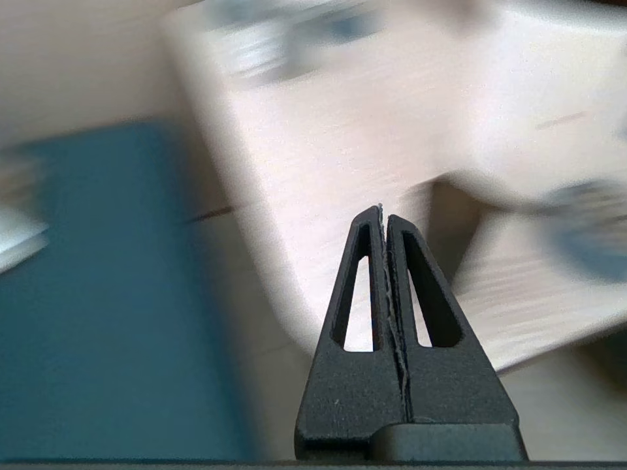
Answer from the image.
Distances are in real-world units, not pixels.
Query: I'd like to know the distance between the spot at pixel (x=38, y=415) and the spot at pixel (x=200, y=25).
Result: Approximately 0.967 meters
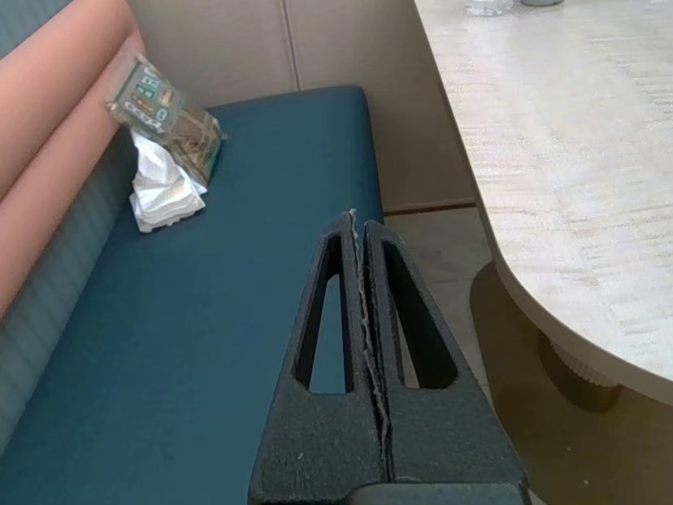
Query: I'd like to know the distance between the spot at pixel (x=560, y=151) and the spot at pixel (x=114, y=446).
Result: Approximately 0.662 meters
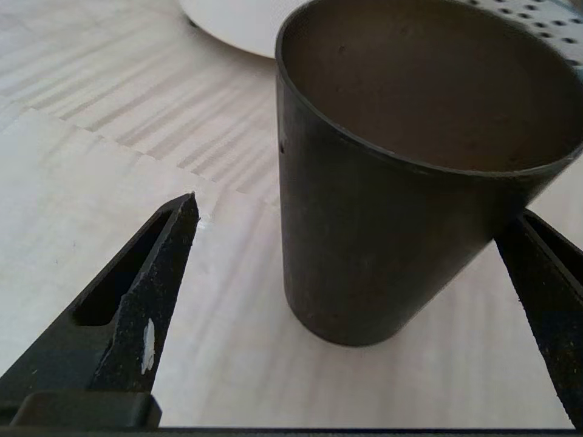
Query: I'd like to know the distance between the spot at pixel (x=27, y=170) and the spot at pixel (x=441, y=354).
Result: Approximately 0.250 meters
